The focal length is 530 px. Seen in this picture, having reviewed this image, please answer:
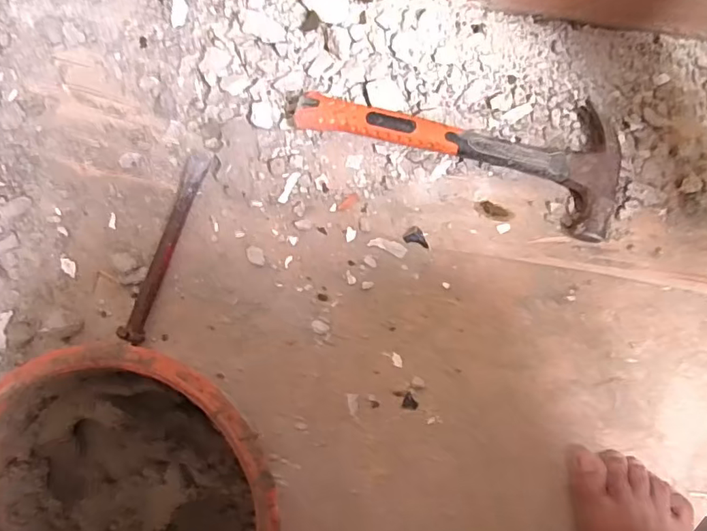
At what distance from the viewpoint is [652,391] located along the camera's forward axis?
491 mm

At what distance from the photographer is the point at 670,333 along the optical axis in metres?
0.496

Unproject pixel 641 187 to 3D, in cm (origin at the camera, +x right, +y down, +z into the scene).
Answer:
(27.6, -7.5, 50.7)

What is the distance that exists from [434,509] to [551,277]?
0.244 m

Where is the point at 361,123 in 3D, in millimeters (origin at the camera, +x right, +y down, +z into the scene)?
(8, -138, 513)

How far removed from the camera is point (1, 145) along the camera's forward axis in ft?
1.921

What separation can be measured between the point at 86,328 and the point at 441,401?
370 millimetres

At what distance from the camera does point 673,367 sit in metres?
0.492

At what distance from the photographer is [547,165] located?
19.70 inches

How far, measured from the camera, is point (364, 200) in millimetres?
537

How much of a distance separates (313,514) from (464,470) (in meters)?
0.148

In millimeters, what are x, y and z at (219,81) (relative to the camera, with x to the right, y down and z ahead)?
(-143, -196, 561)

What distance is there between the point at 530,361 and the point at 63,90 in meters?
0.575

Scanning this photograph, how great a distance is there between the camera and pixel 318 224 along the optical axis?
0.540 meters

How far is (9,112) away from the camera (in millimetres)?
590

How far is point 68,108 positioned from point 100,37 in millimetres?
87

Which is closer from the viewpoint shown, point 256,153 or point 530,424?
point 530,424

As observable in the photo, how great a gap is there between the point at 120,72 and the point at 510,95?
42.0 centimetres

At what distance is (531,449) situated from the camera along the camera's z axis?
1.616 ft
